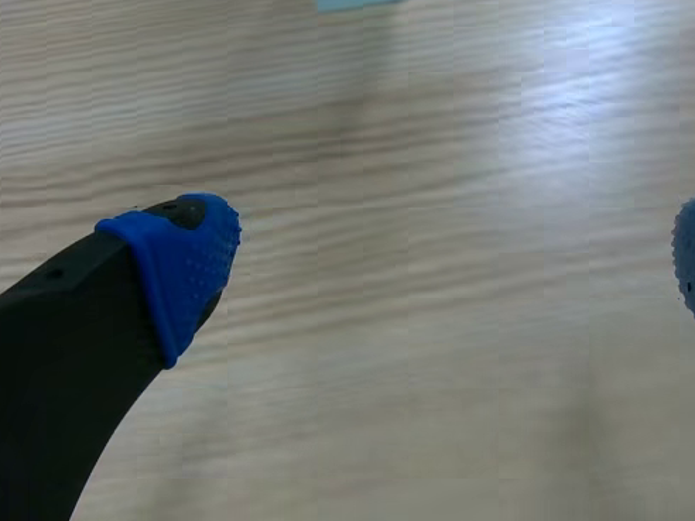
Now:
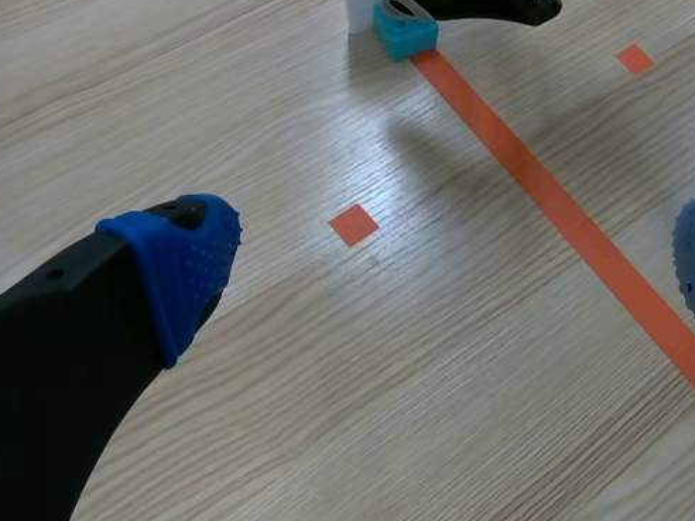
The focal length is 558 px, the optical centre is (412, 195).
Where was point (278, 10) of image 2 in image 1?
out of view
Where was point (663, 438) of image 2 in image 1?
out of view
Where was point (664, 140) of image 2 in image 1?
out of view
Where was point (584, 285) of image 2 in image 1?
out of view
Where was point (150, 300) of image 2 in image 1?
on the gripper
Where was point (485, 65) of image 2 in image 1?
out of view
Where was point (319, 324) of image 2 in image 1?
out of view
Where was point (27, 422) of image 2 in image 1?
on the gripper
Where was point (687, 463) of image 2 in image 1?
out of view
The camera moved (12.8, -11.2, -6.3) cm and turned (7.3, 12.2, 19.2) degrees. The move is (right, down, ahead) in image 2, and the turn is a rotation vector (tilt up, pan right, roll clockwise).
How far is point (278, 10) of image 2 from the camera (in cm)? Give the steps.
In image 1: out of view, so can't triangulate
Estimated depth ≈ 36.7 cm
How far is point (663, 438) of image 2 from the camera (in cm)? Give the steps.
In image 1: out of view, so can't triangulate
Estimated depth ≈ 25.8 cm
